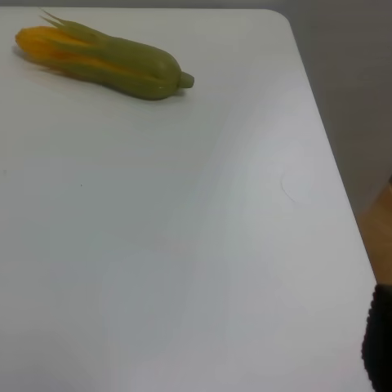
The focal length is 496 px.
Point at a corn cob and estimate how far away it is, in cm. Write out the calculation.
Pixel: (106, 61)
Edge pixels: (18, 31), (189, 87)
Size in pixels = √((189 - 18)² + (87 - 31)²) = 180 px
Physical size ≈ 19.4 cm
Distance from the camera = focal length × physical size / size in pixels = 496 × 19.4 / 180 = 53.5 cm
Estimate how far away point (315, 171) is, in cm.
46.4
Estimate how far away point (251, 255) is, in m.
0.403
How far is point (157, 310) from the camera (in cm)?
37.1
